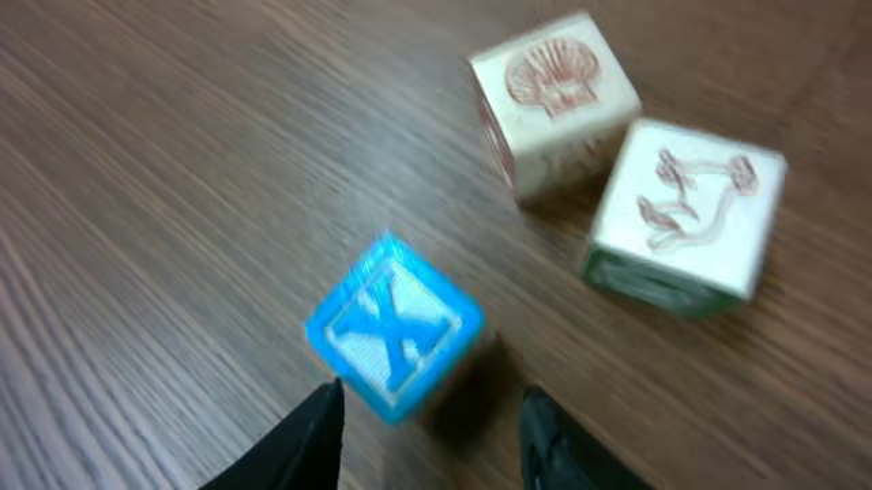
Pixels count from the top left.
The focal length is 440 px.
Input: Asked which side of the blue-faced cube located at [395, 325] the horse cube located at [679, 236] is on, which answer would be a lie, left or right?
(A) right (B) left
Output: (B)
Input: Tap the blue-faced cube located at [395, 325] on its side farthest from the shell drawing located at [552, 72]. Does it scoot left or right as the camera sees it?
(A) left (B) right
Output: (B)
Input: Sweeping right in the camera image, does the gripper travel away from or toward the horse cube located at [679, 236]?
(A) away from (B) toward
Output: (B)
